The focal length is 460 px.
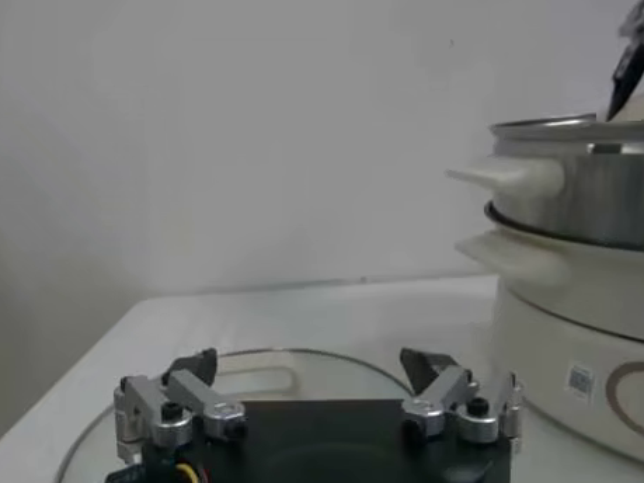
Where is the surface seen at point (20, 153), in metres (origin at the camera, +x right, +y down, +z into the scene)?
(-0.445, -0.129, 0.644)

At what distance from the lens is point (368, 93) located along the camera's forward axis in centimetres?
64.3

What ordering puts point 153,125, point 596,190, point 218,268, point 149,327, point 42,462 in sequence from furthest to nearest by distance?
point 218,268 > point 153,125 > point 149,327 > point 42,462 > point 596,190

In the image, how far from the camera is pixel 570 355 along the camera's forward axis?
0.33 metres

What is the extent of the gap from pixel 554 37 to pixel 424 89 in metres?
0.18

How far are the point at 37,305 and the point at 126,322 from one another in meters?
0.21

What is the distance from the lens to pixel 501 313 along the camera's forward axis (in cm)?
41.0

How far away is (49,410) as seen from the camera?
0.41 m

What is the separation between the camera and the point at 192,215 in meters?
0.68

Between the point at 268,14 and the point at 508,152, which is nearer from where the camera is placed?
the point at 508,152

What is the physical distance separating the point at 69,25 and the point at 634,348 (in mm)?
718

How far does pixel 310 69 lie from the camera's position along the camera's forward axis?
0.63 metres

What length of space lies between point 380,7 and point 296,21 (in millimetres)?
112

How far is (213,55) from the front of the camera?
0.62 metres

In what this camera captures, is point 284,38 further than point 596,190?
Yes

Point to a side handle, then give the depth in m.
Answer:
(504, 176), 0.315 m

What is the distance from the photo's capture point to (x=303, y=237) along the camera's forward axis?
0.69 metres

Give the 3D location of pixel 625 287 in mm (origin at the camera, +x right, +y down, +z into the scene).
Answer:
(182, 28, 291)
